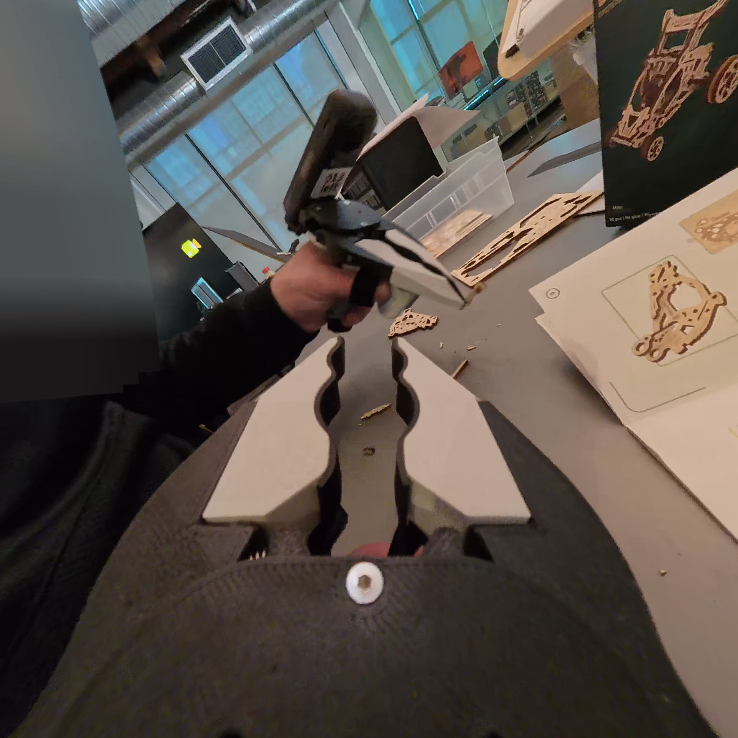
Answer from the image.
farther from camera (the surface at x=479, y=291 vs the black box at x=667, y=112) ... surface at x=479, y=291
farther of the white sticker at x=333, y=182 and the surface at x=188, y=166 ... surface at x=188, y=166
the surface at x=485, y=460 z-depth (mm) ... 75
